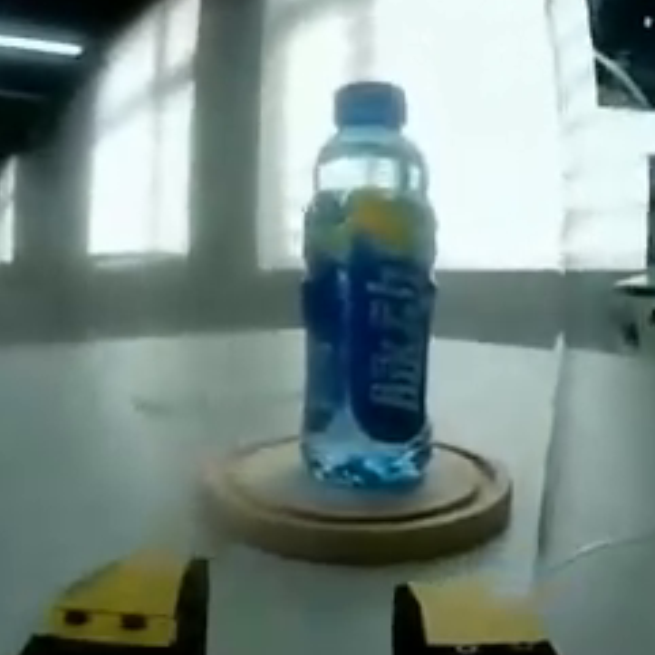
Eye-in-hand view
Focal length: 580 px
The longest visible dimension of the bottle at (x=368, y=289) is 0.209 m.
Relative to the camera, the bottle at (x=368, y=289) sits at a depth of 0.272 m.
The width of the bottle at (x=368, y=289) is 0.065 m.
